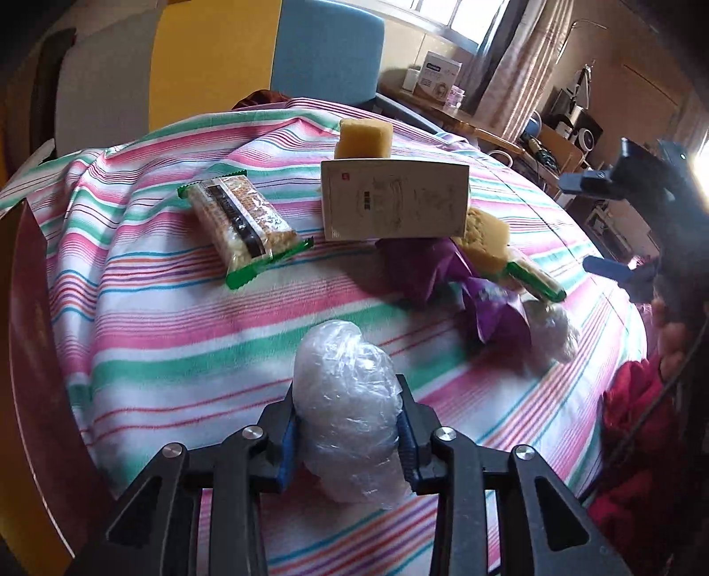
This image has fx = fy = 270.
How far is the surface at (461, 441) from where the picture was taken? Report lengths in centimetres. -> The depth is 7.1 centimetres.
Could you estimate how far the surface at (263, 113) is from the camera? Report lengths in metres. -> Roughly 0.262 metres from the viewpoint.
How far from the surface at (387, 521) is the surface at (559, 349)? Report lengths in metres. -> That's roughly 0.170 metres.
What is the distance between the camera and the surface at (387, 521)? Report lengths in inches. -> Close to 3.7 inches.
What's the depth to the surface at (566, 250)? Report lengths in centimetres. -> Roughly 35.5 centimetres.
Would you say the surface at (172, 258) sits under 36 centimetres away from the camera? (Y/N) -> Y
